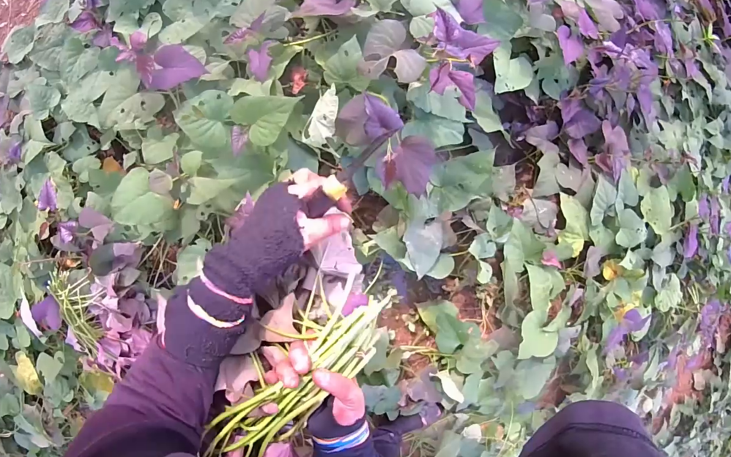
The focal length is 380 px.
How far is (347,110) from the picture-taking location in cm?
57.7

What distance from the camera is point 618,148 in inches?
31.29

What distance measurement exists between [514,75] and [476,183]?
0.270 metres

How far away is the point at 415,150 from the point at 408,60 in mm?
145

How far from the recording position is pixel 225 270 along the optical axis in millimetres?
313

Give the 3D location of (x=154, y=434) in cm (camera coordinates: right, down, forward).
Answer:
(-17.1, 16.4, 23.6)

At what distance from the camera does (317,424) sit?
1.161ft

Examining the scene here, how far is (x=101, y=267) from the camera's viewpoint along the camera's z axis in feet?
2.246

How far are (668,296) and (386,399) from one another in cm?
86.7

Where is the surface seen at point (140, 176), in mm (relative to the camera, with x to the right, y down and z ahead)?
(-378, -95, 552)

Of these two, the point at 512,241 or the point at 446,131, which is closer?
the point at 446,131

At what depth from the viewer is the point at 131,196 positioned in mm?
548

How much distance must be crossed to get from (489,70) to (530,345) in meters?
0.647

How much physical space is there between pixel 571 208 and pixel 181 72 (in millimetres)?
884

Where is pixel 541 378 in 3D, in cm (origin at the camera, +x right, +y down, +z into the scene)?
(45.7, 37.6, 83.7)

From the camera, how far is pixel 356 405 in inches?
13.41

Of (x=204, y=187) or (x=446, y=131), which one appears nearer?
(x=204, y=187)

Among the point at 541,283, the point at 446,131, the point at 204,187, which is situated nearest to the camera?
the point at 204,187

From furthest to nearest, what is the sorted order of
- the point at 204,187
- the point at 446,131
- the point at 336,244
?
the point at 446,131 → the point at 204,187 → the point at 336,244

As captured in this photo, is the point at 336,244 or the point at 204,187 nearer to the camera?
the point at 336,244

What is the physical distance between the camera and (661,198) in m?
0.774

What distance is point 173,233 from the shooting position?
2.467 ft

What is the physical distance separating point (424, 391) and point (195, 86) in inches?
33.07
